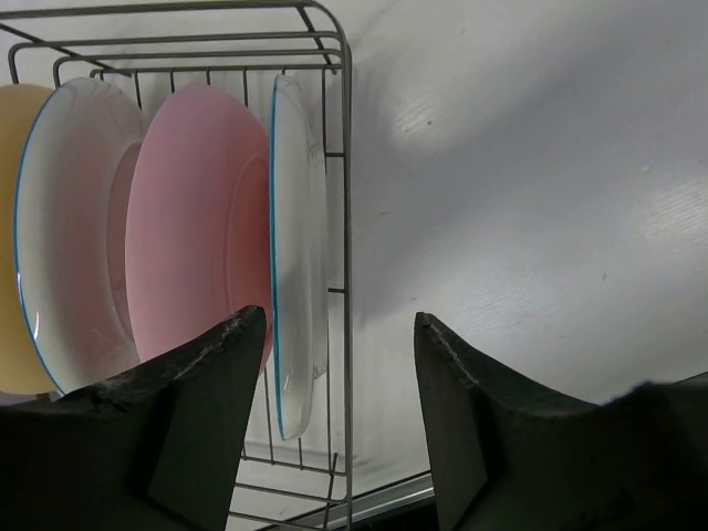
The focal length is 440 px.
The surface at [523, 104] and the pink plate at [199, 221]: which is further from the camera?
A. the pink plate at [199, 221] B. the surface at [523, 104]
B. the surface at [523, 104]
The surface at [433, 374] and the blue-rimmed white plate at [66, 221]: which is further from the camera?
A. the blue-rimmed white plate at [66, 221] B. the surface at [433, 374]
A. the blue-rimmed white plate at [66, 221]
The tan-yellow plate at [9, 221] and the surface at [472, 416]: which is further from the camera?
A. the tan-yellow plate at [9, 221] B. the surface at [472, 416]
A. the tan-yellow plate at [9, 221]
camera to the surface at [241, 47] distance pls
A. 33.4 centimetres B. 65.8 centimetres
A. 33.4 centimetres
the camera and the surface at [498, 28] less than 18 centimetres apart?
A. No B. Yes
A. No
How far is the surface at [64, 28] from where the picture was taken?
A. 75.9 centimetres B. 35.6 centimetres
B. 35.6 centimetres
